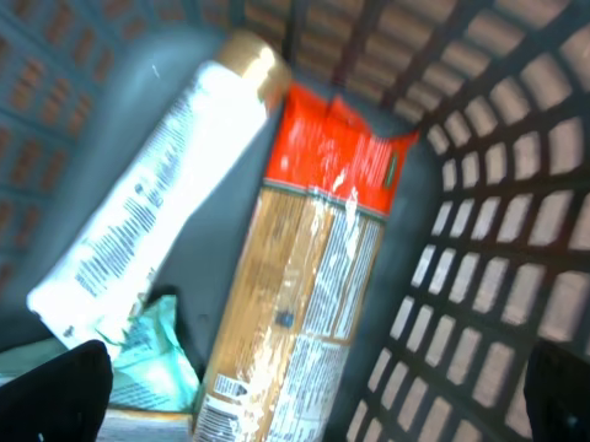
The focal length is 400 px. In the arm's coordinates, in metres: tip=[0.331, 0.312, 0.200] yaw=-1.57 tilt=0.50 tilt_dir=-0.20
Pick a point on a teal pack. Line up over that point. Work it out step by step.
Teal pack: at (156, 381)
Going straight down, the gripper lands at: (283, 284)
Gap right in the image ≈ -0.077 m
Gap up in the image ≈ -0.061 m
Image right, in the arm's axes = (cos(yaw), sin(yaw)) = (cos(-1.57), sin(-1.57)) = (0.001, -1.000)
Image up, in the arm's axes = (-sin(yaw), cos(yaw)) = (1.000, 0.001)
Move = gap right × image right + gap up × image up = -0.077 × (0.001, -1.000) + (-0.061) × (1.000, 0.001) = (-0.061, 0.077) m
Goal = tip + move = (0.331, 0.312) + (-0.061, 0.077) = (0.270, 0.389) m
Length of the move = √((-0.061)² + 0.077²) = 0.098 m
Already lined up (within 0.02 m)? 0.098 ≥ 0.02, so no
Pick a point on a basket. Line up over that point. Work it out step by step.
Basket: at (541, 246)
Going straight down, the gripper lands at: (283, 284)
Gap right in the image ≈ 0.106 m
Gap up in the image ≈ 0.027 m
Image right, in the arm's axes = (cos(yaw), sin(yaw)) = (cos(-1.57), sin(-1.57)) = (0.001, -1.000)
Image up, in the arm's axes = (-sin(yaw), cos(yaw)) = (1.000, 0.001)
Move = gap right × image right + gap up × image up = 0.106 × (0.001, -1.000) + 0.027 × (1.000, 0.001) = (0.027, -0.106) m
Goal = tip + move = (0.331, 0.312) + (0.027, -0.106) = (0.358, 0.206) m
Length of the move = √(0.027² + (-0.106)²) = 0.109 m
Already lined up (within 0.02 m)? 0.109 ≥ 0.02, so no
